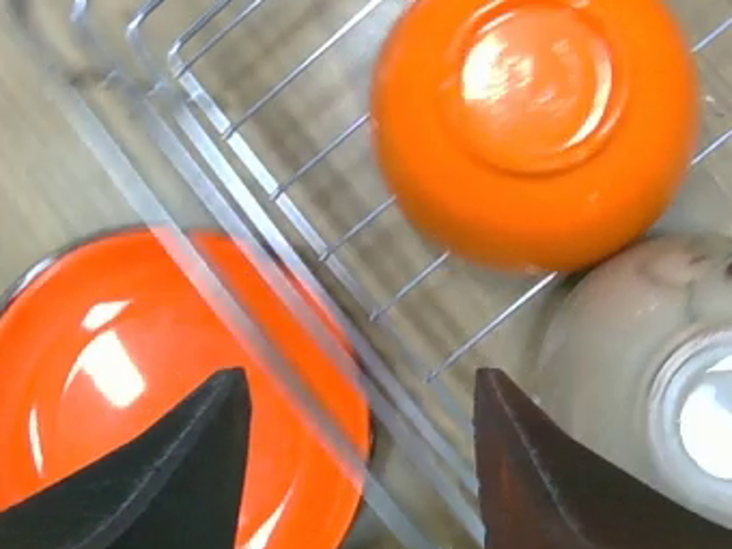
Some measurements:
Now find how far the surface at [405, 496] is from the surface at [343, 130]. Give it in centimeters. 14.8
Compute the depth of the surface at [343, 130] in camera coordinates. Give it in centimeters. 34.1
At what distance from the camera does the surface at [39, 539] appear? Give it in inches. 3.1
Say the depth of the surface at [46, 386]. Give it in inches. 12.9
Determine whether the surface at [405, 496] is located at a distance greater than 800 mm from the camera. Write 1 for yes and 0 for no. 0
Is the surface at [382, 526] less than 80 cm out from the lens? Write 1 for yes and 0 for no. 1
